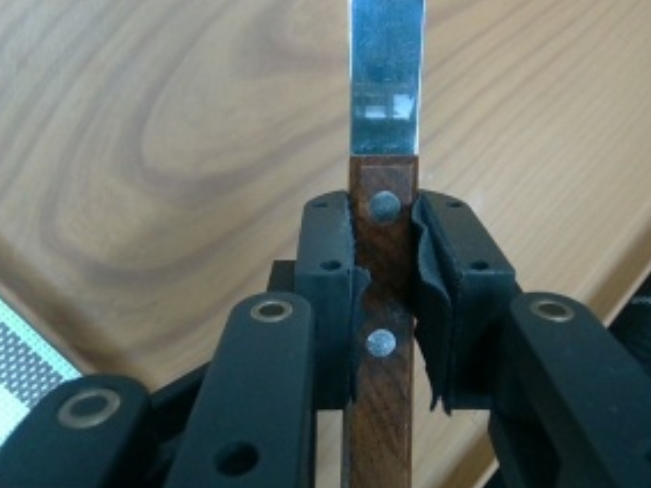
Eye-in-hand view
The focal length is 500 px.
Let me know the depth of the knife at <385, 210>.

Looks like 0.098 m.

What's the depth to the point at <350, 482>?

The point at <350, 482> sits about 0.099 m away.

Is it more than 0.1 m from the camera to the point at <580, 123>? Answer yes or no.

Yes.

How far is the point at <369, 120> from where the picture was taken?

It's 0.095 m away.

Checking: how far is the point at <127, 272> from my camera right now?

Looks like 0.143 m.

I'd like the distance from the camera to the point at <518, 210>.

0.182 m from the camera.

